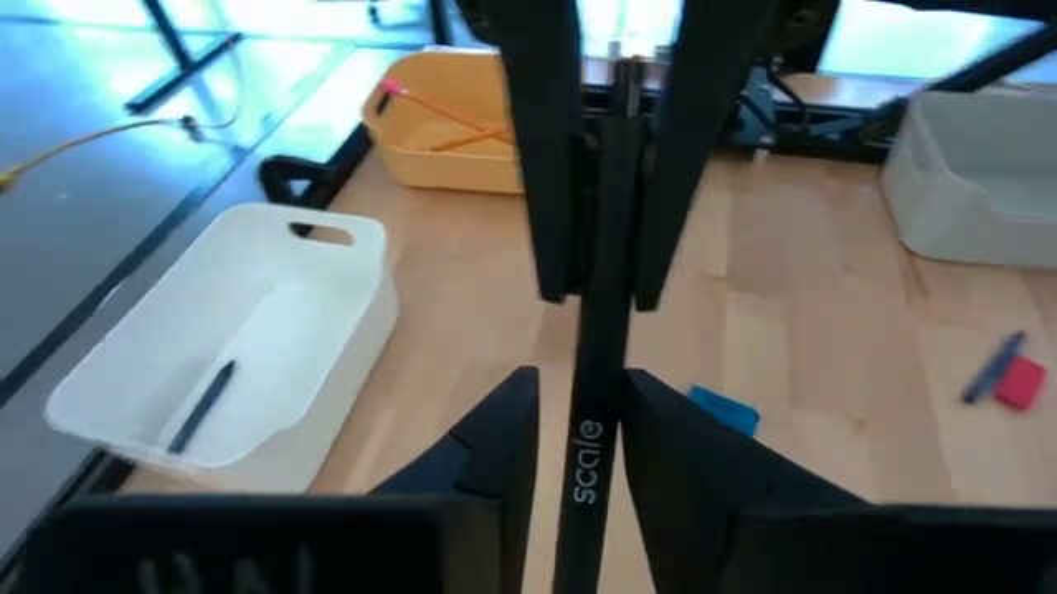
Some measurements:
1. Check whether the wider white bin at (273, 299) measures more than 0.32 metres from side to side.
Nope
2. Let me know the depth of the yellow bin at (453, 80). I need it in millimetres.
Roughly 578 millimetres from the viewpoint.
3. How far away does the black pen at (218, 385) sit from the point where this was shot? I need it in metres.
Roughly 0.395 metres from the viewpoint.
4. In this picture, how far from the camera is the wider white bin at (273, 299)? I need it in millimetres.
That's 450 millimetres.
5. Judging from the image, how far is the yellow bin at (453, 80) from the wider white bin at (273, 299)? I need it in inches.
Straight line: 11.9 inches.
